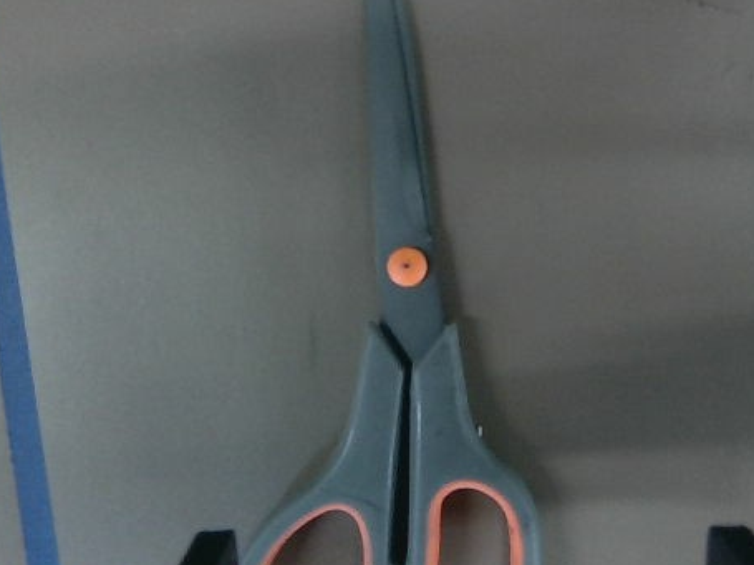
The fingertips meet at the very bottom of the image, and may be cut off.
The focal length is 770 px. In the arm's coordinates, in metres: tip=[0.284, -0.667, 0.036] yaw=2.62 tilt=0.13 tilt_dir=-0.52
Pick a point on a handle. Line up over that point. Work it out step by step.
Handle: pixel (357, 486)
Going straight down, the gripper lands at: (473, 492)
Gap right in the image ≈ -0.029 m
Gap up in the image ≈ 0.001 m
Image right, in the arm's axes = (cos(yaw), sin(yaw)) = (cos(2.62), sin(2.62)) = (-0.867, 0.498)
Image up, in the arm's axes = (-sin(yaw), cos(yaw)) = (-0.498, -0.867)
Move = gap right × image right + gap up × image up = -0.029 × (-0.867, 0.498) + 0.001 × (-0.498, -0.867) = (0.025, -0.015) m
Goal = tip + move = (0.284, -0.667) + (0.025, -0.015) = (0.309, -0.682) m
Distance to move = √(0.025² + (-0.015)²) = 0.029 m
Lined up to begin with (within 0.02 m)? 0.029 ≥ 0.02, so no
